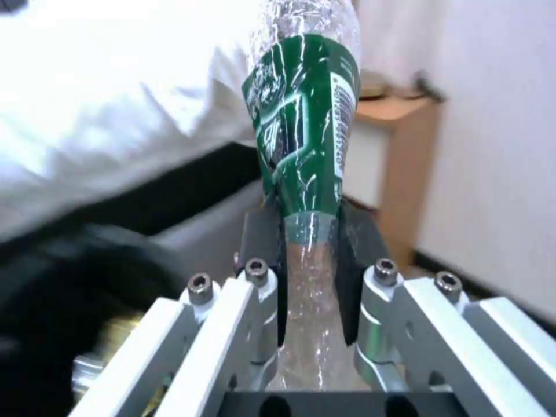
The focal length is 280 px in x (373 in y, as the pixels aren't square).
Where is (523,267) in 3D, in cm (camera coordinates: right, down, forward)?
(65.4, 11.9, 74.2)

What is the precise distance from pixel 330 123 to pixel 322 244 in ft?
0.129

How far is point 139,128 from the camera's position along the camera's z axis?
60.5cm

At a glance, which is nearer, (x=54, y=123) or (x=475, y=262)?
(x=54, y=123)

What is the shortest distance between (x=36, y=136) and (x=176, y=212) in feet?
1.034

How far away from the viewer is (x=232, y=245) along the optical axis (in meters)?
0.866

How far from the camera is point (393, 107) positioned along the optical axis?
25.82 inches

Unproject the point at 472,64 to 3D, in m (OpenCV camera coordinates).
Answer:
(0.510, -0.283, 0.729)

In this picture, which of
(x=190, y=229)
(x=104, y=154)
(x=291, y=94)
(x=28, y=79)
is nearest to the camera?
(x=291, y=94)

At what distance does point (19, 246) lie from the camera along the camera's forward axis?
1.736ft

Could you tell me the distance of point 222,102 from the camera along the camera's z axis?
66.4 centimetres

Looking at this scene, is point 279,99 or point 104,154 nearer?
point 279,99

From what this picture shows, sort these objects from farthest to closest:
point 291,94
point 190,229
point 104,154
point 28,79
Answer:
1. point 190,229
2. point 104,154
3. point 28,79
4. point 291,94

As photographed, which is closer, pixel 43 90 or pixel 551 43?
pixel 43 90

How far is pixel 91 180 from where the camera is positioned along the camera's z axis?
0.570 m

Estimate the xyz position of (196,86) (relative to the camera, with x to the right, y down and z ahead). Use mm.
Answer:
(-177, -198, 606)

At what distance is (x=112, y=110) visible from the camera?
564mm

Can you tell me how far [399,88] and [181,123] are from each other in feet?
2.033

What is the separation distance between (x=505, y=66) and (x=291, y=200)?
83.1 centimetres

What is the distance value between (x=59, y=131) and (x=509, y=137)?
1.006 metres

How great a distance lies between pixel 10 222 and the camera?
49.5 centimetres

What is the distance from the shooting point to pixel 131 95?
0.584 meters

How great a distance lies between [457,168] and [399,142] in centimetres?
30.8
